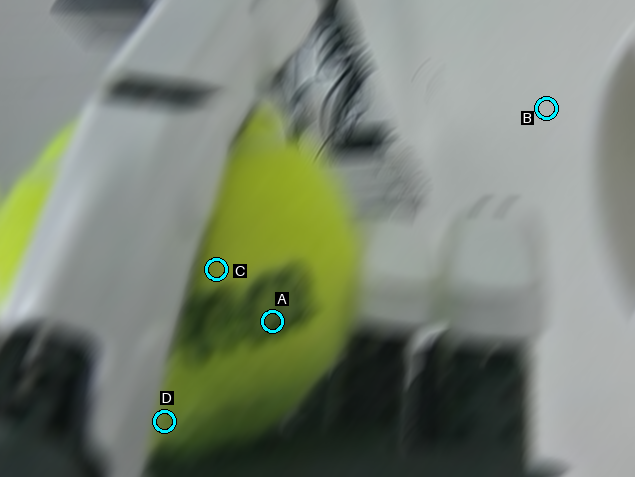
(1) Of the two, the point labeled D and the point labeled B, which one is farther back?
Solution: the point labeled B
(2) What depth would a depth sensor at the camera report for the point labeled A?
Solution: 4.3 inches
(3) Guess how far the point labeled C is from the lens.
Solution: 4.2 inches
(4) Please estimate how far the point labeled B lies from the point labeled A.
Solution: 14.5 inches
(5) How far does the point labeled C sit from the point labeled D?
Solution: 0.9 inches
